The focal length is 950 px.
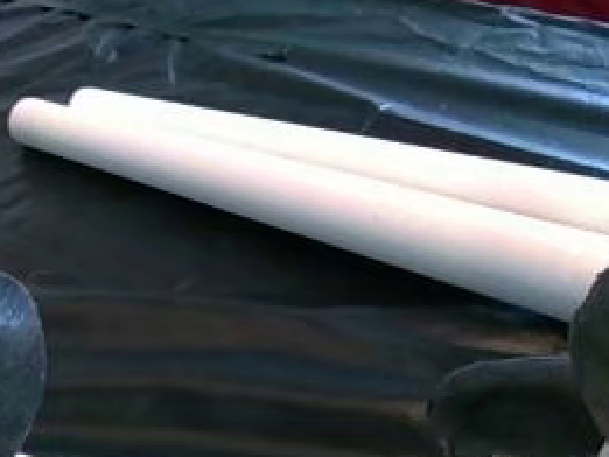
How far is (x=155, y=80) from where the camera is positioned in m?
0.720

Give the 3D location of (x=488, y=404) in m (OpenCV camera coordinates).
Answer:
(0.034, 0.032, 0.175)

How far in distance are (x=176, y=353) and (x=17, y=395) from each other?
1.073ft

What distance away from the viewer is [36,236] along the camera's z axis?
504mm

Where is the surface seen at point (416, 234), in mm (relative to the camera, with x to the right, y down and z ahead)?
(49, 3, 422)

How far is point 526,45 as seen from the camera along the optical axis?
2.538 feet

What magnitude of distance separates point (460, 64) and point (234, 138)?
0.270 metres

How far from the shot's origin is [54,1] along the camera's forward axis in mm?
872

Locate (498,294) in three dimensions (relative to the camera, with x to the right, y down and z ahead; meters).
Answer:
(0.081, 0.028, 0.404)

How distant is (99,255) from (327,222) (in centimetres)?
12.3

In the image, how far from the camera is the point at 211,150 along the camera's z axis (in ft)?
1.656

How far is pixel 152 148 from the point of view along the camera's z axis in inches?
20.86

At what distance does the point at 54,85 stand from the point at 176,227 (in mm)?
258

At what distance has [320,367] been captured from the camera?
1.302 feet

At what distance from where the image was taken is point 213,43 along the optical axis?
78.2 cm

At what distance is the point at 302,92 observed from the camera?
27.52 inches
